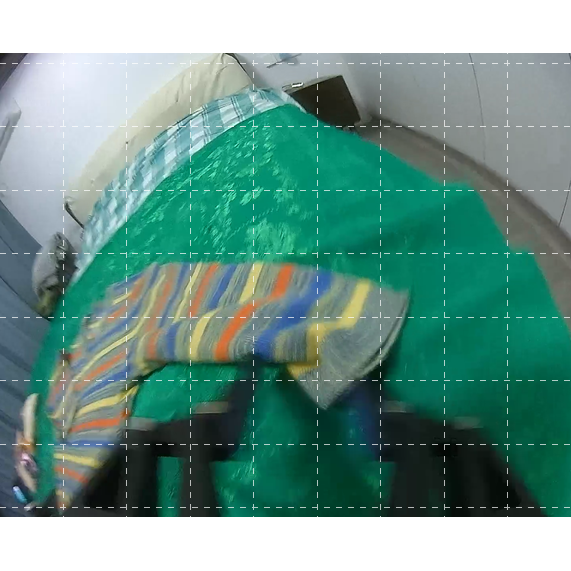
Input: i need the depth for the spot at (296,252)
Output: 18.1 centimeters
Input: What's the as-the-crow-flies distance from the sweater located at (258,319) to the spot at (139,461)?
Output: 11.3 centimeters
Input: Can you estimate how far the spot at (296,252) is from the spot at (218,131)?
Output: 106.6 centimeters
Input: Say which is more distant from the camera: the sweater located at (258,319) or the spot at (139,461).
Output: the sweater located at (258,319)
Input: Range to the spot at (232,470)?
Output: 11.2 centimeters
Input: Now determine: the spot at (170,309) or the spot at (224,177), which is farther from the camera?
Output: the spot at (224,177)
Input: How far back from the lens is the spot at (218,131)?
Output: 93.3 centimeters
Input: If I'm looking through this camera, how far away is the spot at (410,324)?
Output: 11.0 centimeters
